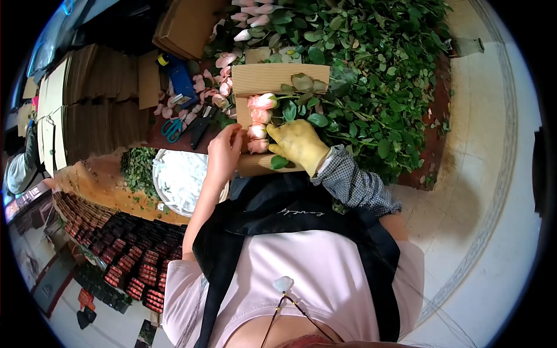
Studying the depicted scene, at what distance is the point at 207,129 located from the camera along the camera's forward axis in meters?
0.538

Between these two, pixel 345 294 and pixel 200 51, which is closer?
pixel 345 294

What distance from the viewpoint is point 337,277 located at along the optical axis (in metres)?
0.183

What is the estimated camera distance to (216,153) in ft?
1.149

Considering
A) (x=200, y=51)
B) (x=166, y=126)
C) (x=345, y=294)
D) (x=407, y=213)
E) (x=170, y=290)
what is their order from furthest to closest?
(x=407, y=213) → (x=166, y=126) → (x=200, y=51) → (x=170, y=290) → (x=345, y=294)

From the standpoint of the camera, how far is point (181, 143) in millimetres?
546

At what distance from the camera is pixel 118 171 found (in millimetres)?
1381

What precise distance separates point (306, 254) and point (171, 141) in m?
0.563

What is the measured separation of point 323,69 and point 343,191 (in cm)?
26.7

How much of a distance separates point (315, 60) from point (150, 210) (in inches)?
77.77

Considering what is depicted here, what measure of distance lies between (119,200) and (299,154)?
2179mm

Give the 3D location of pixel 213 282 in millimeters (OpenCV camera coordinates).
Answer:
(-73, 129, 171)

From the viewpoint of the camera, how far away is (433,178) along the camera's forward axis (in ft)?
2.346

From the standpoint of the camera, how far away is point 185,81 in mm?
463

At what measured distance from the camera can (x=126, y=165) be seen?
1326mm

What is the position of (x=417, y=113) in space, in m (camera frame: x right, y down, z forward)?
(0.569, -0.238, 0.514)

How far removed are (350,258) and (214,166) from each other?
0.299 m

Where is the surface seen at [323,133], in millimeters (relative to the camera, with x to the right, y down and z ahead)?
(120, -98, 428)

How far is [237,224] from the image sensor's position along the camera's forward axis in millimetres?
253

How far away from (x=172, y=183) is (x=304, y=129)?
3.377ft

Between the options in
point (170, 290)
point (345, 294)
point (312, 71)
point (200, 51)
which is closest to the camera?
point (345, 294)

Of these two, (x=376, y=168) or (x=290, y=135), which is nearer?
(x=290, y=135)

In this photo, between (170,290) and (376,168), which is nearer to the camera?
(170,290)
